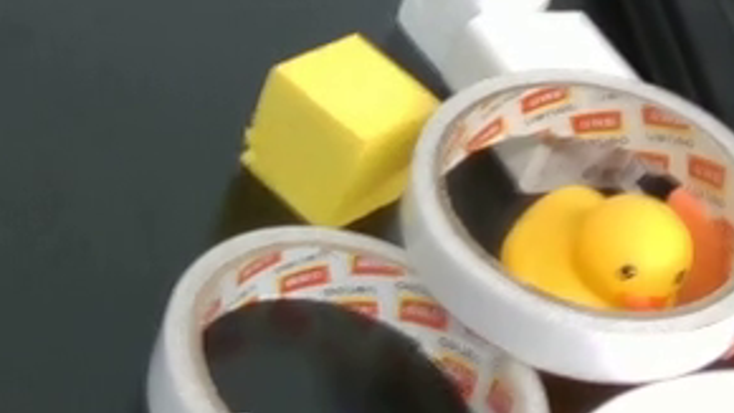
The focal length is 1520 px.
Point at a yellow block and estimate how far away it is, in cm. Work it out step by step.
Pixel: (342, 112)
Edge pixels: (280, 199), (391, 64)
Size in pixels = sqrt((391 - 280)^2 + (199 - 64)^2) = 175 px
Actual size ≈ 4.9 cm
Depth = focal length * actual size / size in pixels = 1520 * 4.9 / 175 = 42.6 cm
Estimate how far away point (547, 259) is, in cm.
40.8
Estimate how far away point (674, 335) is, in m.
0.37
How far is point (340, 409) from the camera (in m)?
0.38
